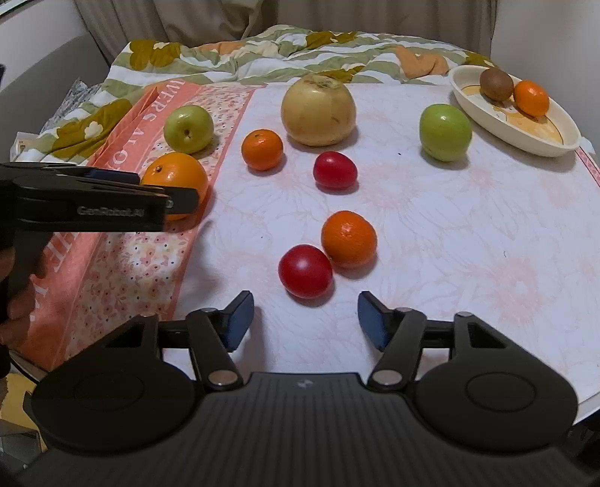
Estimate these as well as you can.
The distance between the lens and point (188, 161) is 20.4 cm.
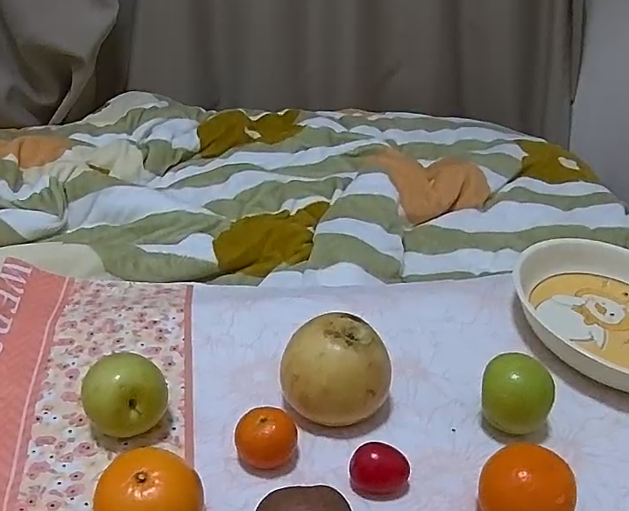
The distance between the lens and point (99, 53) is 141.3 cm.
